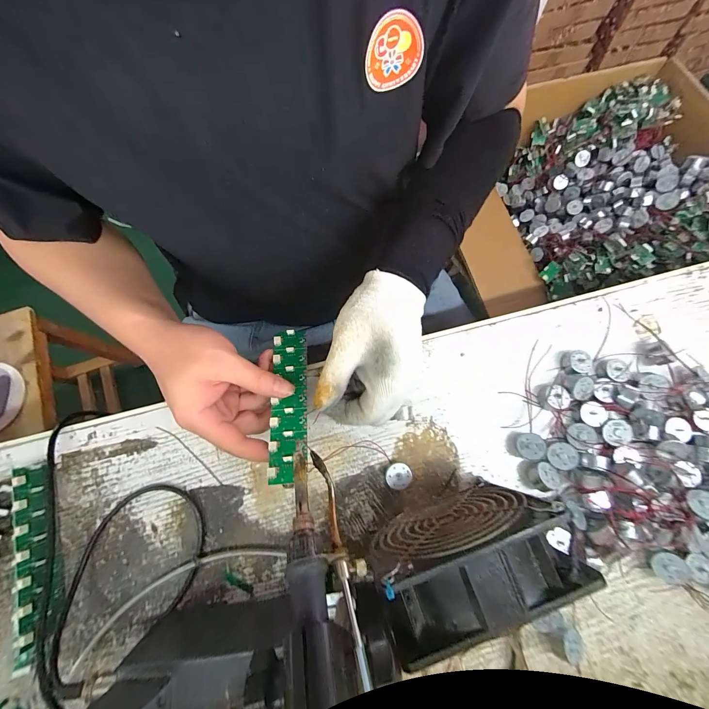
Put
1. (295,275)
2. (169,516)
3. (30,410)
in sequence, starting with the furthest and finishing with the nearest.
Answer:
(30,410)
(295,275)
(169,516)

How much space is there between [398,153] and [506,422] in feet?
0.891

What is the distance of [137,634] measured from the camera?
10.20 inches

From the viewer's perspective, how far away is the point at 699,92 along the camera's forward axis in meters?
0.461

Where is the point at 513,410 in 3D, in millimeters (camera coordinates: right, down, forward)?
(159, 56, 308)

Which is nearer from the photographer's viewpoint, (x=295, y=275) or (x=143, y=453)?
(x=143, y=453)

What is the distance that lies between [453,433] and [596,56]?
4.995 ft

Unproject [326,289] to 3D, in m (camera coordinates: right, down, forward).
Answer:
(-0.035, -0.082, 0.391)

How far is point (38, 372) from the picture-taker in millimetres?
630

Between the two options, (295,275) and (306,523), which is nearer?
(306,523)

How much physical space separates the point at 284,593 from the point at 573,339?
1.222 feet

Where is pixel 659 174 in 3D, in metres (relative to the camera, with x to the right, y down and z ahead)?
(0.465, -0.275, 0.469)

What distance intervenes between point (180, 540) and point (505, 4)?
45.8 centimetres

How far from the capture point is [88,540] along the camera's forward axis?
27.6cm

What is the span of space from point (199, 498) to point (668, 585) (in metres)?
0.418

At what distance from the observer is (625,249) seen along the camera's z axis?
0.447m

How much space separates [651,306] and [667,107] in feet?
1.321

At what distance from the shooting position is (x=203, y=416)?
23.6 cm

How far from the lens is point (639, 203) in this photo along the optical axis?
0.457 metres

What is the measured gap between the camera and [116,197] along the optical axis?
25.9 cm

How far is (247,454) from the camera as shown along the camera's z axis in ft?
0.795

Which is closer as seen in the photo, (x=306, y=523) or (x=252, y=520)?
(x=306, y=523)

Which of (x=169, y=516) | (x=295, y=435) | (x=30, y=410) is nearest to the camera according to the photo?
(x=295, y=435)
